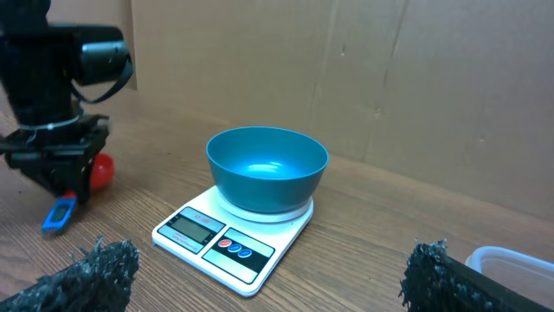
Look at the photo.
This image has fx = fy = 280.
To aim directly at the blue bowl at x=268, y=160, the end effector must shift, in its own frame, down.
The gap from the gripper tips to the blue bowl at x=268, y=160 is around 0.372m.
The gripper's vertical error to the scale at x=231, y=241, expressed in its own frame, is 0.163m down.
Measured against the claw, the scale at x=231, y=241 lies left.
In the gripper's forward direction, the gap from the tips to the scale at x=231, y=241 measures 0.192m.
